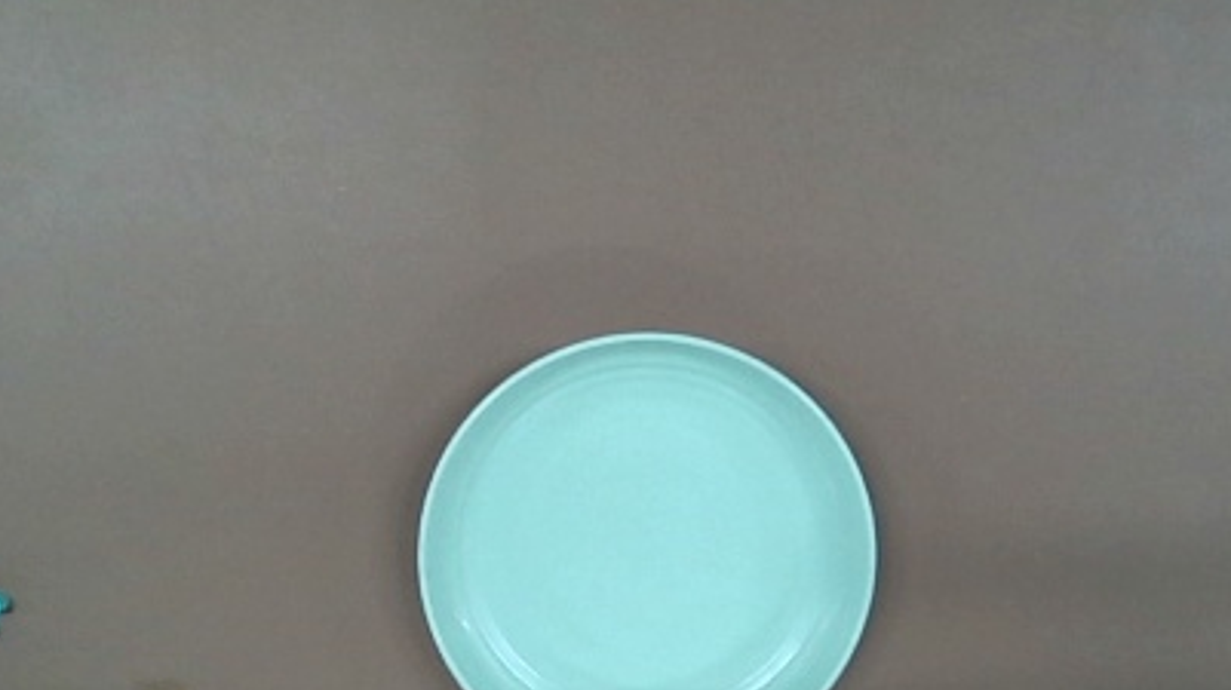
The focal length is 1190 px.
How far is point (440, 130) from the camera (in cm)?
50.7
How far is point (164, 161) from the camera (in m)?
0.510
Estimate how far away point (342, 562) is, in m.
0.542
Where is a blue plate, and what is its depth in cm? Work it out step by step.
Pixel: (649, 535)
Endpoints: (419, 556), (873, 556)
Size in pixels = 873 − 419 = 454 px
Physical size ≈ 19.7 cm
Depth = focal length × physical size / size in pixels = 1190 × 19.7 / 454 = 51.6 cm
